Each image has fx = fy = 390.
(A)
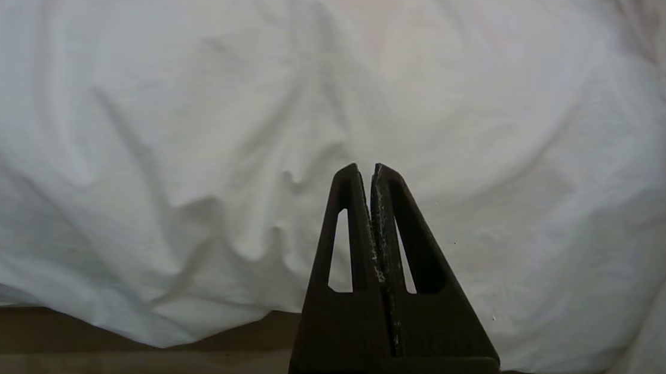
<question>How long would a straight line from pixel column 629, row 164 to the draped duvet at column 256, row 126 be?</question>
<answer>27.2 centimetres</answer>
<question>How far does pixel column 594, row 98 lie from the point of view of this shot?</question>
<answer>27.3 centimetres</answer>
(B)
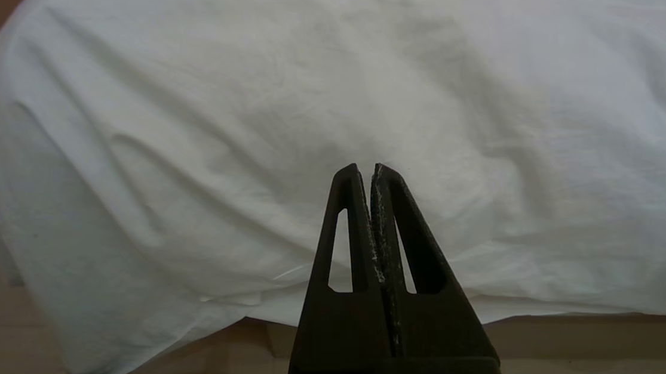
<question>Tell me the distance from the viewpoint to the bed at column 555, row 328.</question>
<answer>63.1 centimetres</answer>
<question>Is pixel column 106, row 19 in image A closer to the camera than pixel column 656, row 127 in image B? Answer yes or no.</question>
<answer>No</answer>
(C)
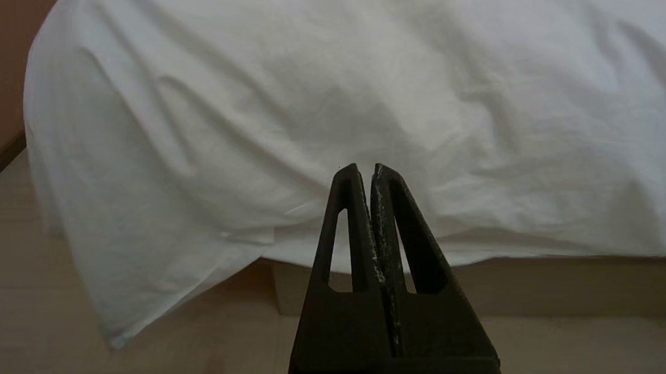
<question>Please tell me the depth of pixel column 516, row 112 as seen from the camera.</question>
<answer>34.4 centimetres</answer>
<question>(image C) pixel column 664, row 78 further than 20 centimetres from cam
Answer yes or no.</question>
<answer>Yes</answer>
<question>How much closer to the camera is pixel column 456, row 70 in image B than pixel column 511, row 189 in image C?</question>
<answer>10.2 centimetres</answer>
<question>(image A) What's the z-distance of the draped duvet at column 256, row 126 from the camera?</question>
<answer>28.3 centimetres</answer>
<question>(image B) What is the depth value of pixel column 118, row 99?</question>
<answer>26.4 centimetres</answer>
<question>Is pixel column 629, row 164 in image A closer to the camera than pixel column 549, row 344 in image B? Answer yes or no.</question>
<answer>Yes</answer>
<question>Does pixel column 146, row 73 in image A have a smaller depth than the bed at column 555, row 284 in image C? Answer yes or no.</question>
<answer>Yes</answer>
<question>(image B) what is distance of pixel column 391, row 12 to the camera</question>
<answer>28.0 centimetres</answer>
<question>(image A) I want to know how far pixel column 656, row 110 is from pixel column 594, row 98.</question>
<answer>4.7 centimetres</answer>
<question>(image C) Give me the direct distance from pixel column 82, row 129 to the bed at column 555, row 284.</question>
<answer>75.4 centimetres</answer>
